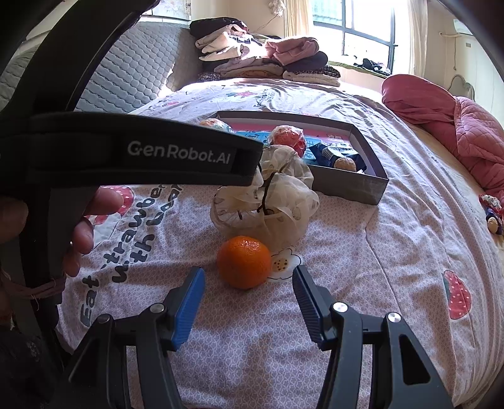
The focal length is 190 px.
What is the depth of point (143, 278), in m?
0.144
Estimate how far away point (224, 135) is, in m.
0.058
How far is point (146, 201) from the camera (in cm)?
21.0
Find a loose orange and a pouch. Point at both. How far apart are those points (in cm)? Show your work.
Loose orange: at (244, 261), depth ~ 13.0 cm
Pouch: at (268, 201), depth ~ 14.3 cm
Offset across the image ~ 4.6 cm
Depth offset = 14.3 - 13.0 = 1.3 cm
Distance = sqrt(offset across the image**2 + depth offset**2) = sqrt(4.6**2 + 1.3**2) = 4.8 cm
